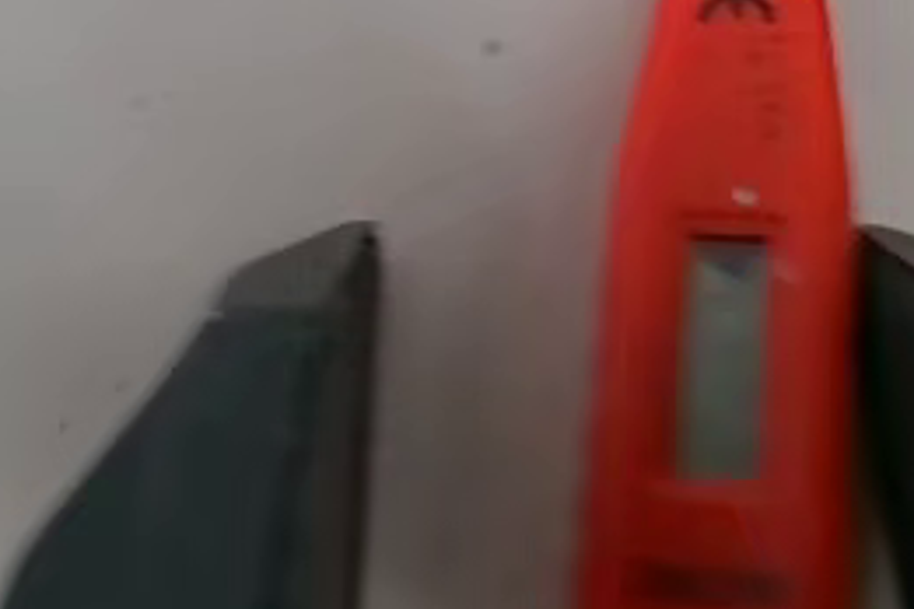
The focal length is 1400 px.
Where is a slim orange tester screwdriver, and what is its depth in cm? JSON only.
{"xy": [712, 558], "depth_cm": 8.7}
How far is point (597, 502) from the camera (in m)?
0.092
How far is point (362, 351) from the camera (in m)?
0.101
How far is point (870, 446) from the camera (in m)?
0.104
